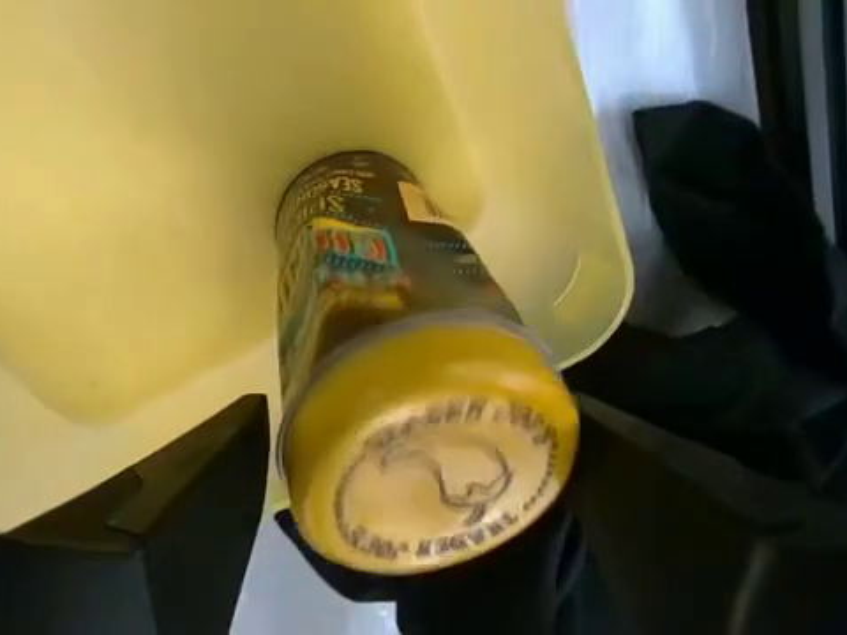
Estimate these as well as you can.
Your fingertips get to the upright yellow-lidded spice jar located at (399, 378) if you move the hand 6 mm left, 21 mm up and 26 mm back.
